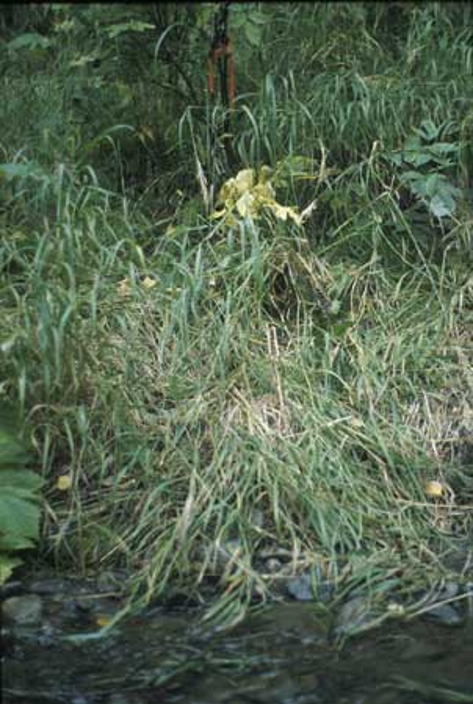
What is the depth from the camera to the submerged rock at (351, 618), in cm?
283.8
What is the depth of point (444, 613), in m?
2.873
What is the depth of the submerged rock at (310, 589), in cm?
295.7
